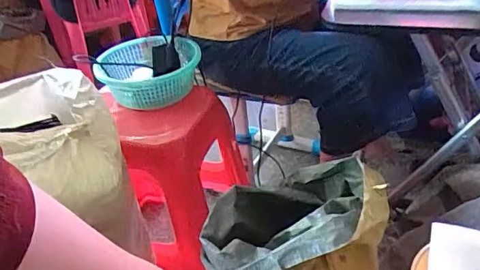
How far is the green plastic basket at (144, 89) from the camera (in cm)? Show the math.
Opposite edges: (93, 73), (201, 56)
True size ≈ 25.3 cm
Size in the image = √((201 - 93)² + (73 - 56)²) = 109 px
Focal length ≈ 460 px
Depth = focal length · true size / size in the image = 460 · 25.3 / 109 = 106.8 cm
